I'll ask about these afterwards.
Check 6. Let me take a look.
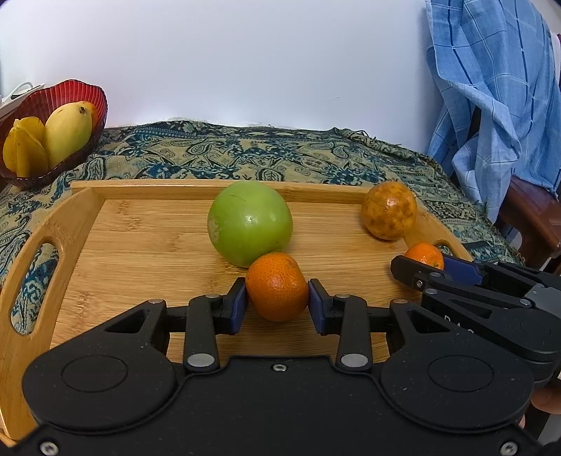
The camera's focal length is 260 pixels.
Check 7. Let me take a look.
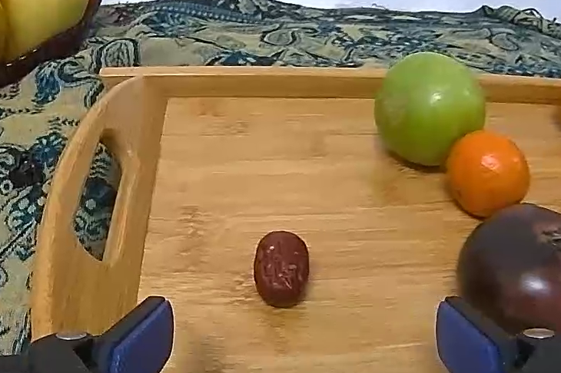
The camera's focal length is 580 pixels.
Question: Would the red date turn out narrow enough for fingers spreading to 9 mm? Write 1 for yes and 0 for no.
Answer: 0

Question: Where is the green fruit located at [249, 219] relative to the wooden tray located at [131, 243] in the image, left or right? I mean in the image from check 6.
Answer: right

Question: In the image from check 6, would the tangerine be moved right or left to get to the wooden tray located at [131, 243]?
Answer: left

